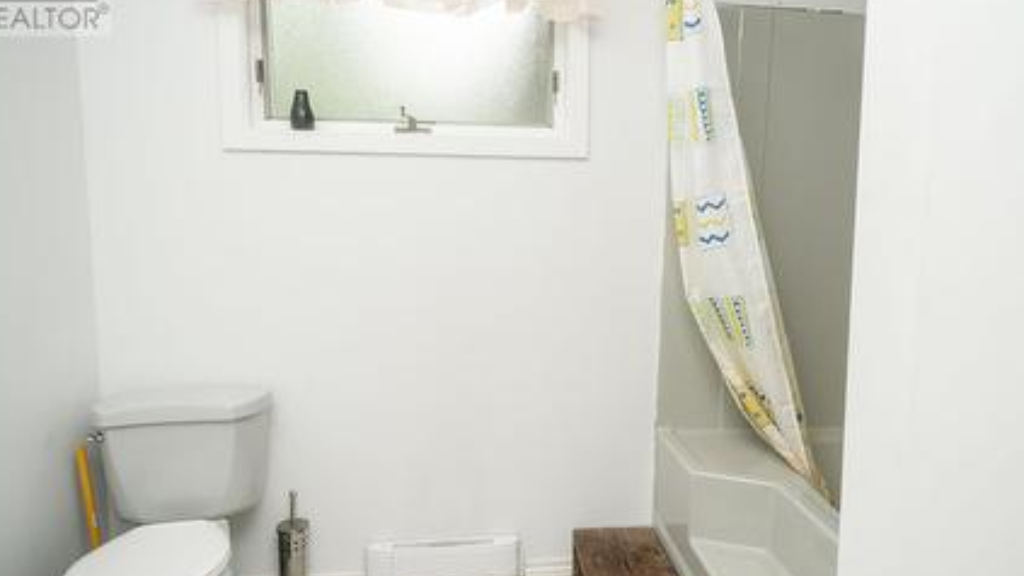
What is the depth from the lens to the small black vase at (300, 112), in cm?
202.2
